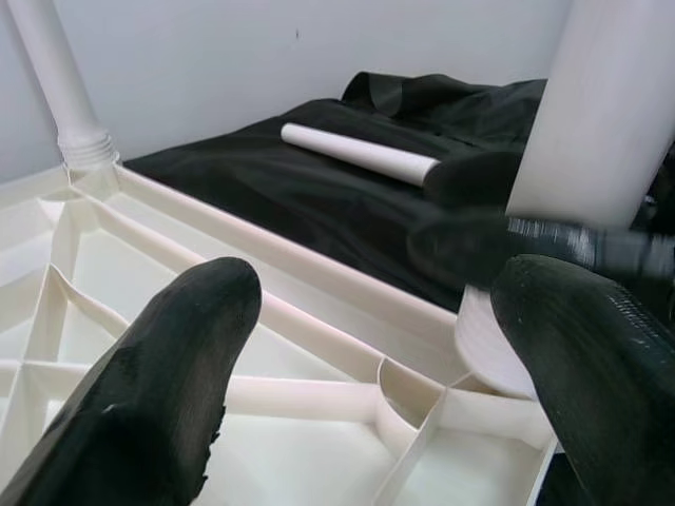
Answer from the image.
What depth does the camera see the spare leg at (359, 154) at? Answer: 48.2 centimetres
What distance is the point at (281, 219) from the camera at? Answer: 37.2 centimetres
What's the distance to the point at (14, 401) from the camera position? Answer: 21.4 centimetres
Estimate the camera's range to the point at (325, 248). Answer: 34.0 centimetres
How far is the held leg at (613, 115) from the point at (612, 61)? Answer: 1.5 centimetres
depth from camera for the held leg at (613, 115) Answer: 12.4 centimetres
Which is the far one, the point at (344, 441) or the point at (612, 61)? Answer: the point at (344, 441)
